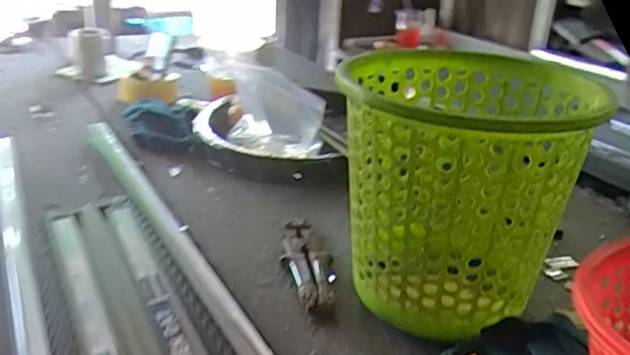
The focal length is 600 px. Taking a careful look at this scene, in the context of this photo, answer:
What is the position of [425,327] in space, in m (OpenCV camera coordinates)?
(0.107, 0.146, 0.576)

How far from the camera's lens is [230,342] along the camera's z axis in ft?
1.793

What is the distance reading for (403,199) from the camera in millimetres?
513

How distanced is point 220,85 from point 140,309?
0.635 meters

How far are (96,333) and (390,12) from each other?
6.740 ft

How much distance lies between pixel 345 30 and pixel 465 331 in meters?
1.832

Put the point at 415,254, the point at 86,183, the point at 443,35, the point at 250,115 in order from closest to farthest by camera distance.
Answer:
1. the point at 415,254
2. the point at 86,183
3. the point at 250,115
4. the point at 443,35

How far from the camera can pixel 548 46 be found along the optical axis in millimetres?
1912

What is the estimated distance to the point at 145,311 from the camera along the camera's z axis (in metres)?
0.582

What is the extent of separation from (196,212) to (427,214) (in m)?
0.438

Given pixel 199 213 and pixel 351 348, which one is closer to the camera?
pixel 351 348

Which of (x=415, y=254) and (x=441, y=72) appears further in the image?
(x=441, y=72)

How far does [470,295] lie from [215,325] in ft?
0.785

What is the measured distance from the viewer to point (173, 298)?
597mm

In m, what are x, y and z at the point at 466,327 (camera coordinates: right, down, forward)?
(0.143, 0.142, 0.563)

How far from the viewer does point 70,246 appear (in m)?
0.677

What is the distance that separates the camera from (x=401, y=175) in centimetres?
50.4

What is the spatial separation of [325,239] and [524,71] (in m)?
0.315

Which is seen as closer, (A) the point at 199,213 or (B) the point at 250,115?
(A) the point at 199,213

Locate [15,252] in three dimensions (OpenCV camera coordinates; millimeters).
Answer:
(-326, 81, 647)

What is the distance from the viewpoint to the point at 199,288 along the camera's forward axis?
2.041 ft

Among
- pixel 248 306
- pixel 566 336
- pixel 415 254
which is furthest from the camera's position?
pixel 248 306

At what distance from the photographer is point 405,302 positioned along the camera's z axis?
0.572 m
